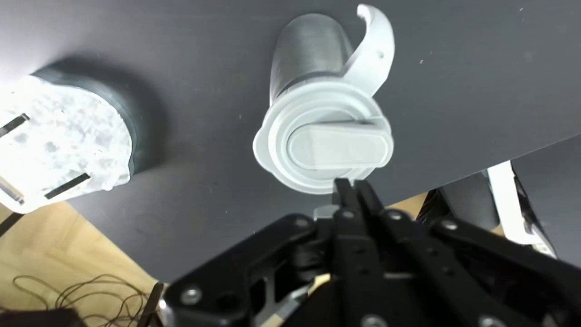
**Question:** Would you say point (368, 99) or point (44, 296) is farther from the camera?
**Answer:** point (44, 296)

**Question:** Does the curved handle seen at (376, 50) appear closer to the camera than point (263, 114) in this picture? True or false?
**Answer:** true

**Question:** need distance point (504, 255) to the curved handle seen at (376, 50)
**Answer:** 15.7 cm

